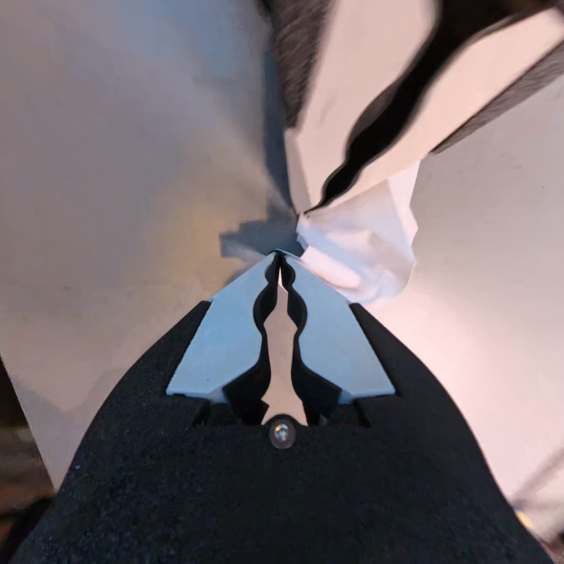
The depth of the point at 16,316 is 14.9 cm.
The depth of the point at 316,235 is 15.0 cm.
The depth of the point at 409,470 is 4.6 cm.
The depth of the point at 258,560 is 3.7 cm.
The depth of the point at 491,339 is 20.8 cm.
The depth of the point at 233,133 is 12.4 cm.
